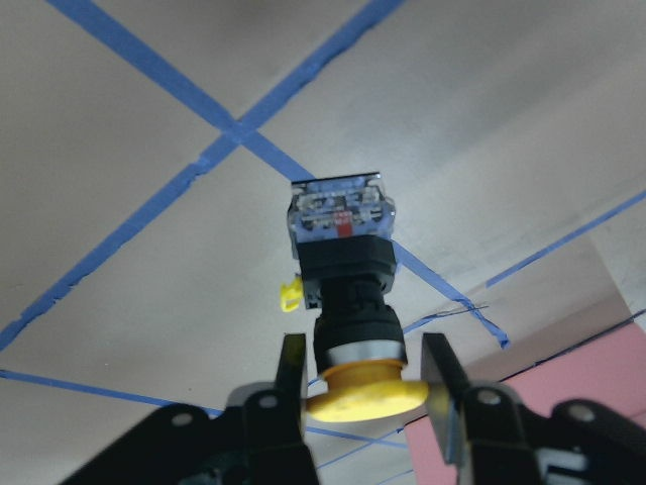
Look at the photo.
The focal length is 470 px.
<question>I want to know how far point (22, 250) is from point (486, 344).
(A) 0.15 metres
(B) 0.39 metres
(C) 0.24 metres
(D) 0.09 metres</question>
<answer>(B) 0.39 metres</answer>
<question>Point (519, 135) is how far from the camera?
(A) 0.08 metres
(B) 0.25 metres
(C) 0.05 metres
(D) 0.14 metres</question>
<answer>(B) 0.25 metres</answer>
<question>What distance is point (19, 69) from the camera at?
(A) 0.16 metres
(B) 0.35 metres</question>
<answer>(A) 0.16 metres</answer>
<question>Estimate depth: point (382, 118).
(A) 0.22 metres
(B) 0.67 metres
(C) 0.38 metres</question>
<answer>(A) 0.22 metres</answer>
